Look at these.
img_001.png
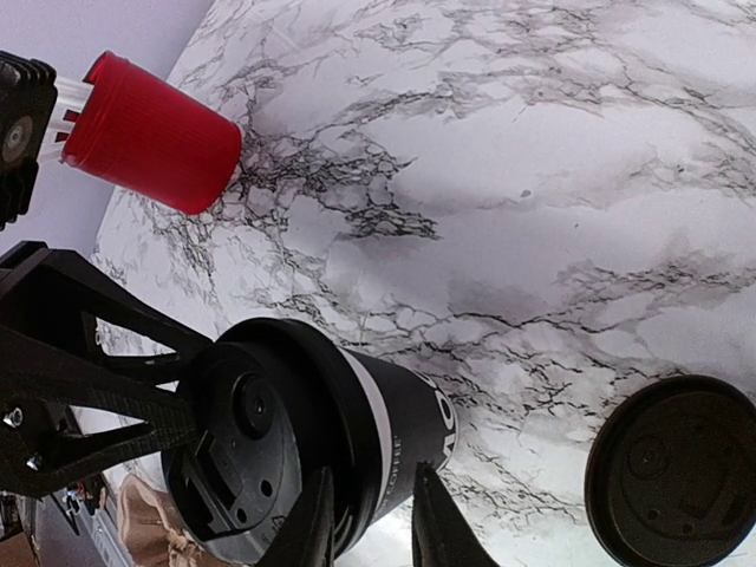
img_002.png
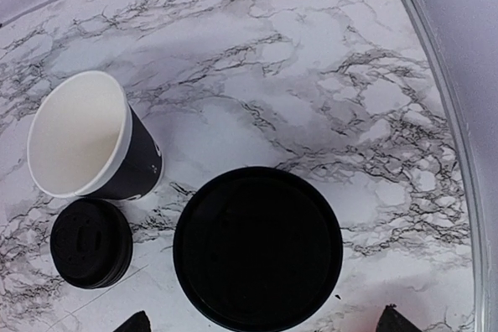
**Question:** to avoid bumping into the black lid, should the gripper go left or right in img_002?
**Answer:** Right.

